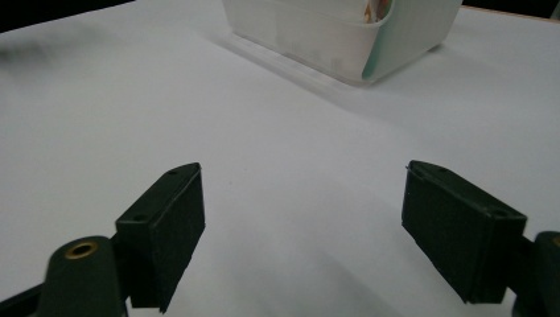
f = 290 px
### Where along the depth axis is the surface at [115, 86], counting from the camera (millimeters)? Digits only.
274

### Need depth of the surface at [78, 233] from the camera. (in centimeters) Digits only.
15.3

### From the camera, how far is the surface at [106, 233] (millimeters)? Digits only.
149

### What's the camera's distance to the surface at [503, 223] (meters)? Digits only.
0.063

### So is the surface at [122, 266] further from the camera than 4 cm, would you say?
yes

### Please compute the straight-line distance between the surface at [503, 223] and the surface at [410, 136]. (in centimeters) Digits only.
13.4

